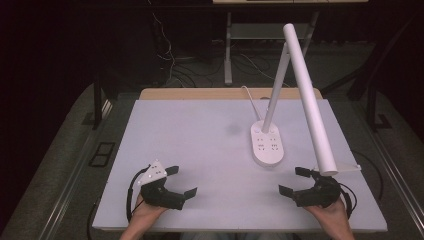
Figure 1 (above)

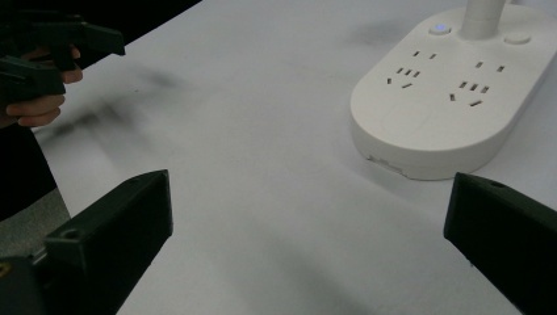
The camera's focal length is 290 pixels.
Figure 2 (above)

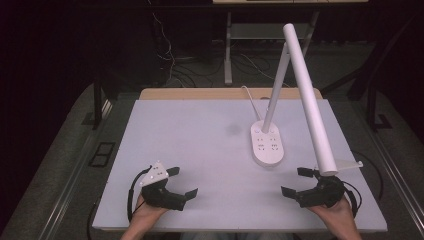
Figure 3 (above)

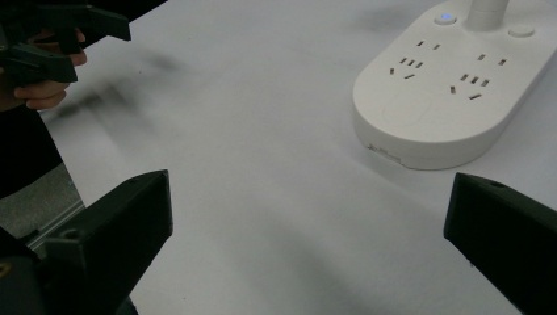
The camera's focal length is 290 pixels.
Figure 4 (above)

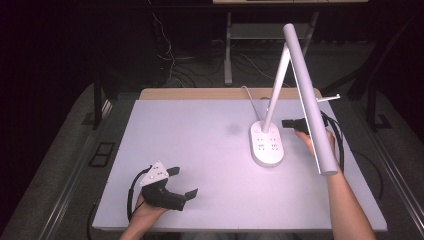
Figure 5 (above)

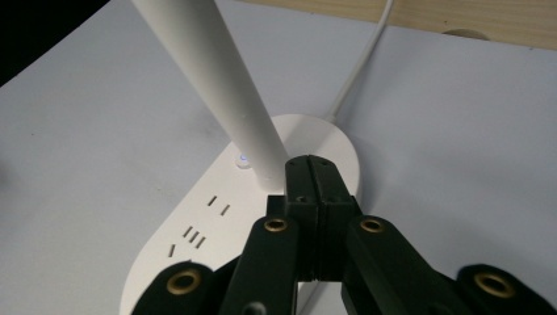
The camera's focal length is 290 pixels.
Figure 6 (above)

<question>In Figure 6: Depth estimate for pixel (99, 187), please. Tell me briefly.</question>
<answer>Roughly 26.5 cm.</answer>
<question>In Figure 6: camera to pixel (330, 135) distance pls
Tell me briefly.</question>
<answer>Pixel (330, 135) sits about 18.6 cm away.</answer>
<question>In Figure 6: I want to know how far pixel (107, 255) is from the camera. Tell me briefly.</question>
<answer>Close to 22.3 cm.</answer>
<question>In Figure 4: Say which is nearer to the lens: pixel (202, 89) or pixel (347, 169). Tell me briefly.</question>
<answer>I'd say pixel (347, 169).</answer>
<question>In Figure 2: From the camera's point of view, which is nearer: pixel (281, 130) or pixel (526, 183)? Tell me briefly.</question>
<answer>Pixel (526, 183) is nearer.</answer>
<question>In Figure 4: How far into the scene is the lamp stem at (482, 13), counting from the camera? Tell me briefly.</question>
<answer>The lamp stem at (482, 13) sits about 20.2 cm away.</answer>
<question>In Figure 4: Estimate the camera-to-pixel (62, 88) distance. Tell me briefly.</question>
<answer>About 29.8 cm from the camera.</answer>
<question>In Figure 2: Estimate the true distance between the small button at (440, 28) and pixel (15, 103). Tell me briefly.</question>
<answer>My estimate is 39.9 cm.</answer>
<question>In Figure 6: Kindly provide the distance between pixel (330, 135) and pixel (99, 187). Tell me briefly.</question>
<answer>Roughly 22.0 cm in a straight line.</answer>
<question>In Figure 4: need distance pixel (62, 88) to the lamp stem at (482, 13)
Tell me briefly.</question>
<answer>About 38.6 cm, straight-line.</answer>
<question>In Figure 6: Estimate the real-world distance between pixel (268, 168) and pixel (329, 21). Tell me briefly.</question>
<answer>Just about 20.8 cm.</answer>
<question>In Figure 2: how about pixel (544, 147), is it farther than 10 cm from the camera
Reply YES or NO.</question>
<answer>YES.</answer>
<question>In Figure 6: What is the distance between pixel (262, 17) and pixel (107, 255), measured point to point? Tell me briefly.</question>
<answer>Around 28.7 cm.</answer>
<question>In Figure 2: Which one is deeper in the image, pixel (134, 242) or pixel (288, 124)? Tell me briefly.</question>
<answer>It would be pixel (288, 124).</answer>
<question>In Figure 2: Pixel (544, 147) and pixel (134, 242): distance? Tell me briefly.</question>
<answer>Roughly 22.6 cm.</answer>
